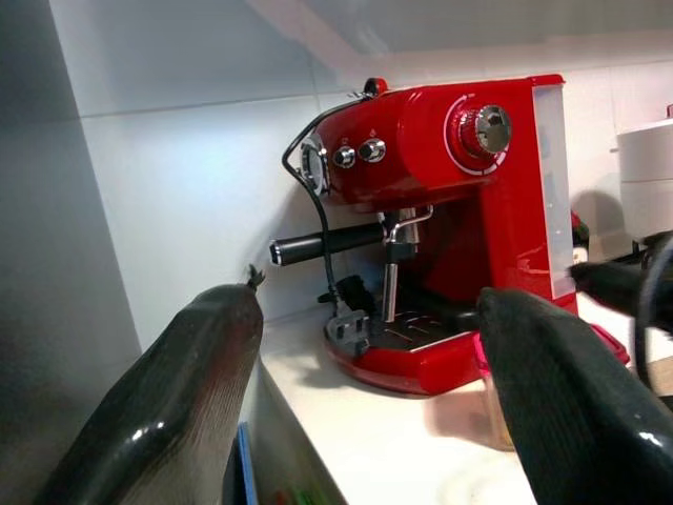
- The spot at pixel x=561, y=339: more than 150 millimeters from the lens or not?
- No.
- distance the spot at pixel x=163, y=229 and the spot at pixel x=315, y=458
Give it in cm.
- 33.5 centimeters.
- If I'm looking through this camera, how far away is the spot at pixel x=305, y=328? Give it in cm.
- 61.1 centimeters.
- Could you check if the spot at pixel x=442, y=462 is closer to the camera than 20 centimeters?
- No.
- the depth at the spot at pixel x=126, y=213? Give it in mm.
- 518 millimeters.
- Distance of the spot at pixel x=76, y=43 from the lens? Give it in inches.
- 19.1 inches.
